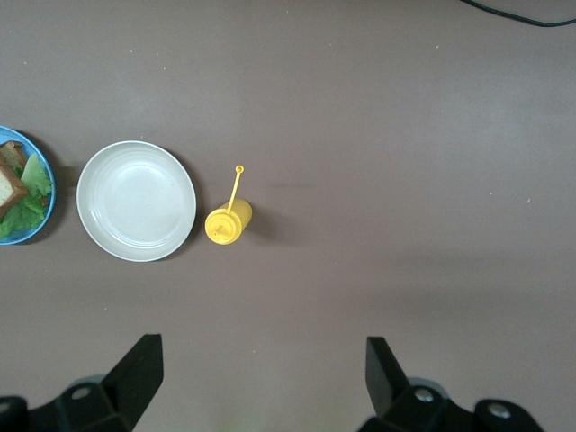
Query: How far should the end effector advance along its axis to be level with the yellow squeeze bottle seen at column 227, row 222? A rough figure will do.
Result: 27 centimetres.
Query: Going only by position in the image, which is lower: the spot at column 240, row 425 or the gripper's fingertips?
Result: The spot at column 240, row 425.
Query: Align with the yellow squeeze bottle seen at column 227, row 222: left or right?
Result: Left.
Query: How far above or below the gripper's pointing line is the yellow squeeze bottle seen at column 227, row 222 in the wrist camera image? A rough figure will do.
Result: Up by 2 centimetres.
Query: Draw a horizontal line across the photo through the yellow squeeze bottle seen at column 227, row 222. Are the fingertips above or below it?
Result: Below.
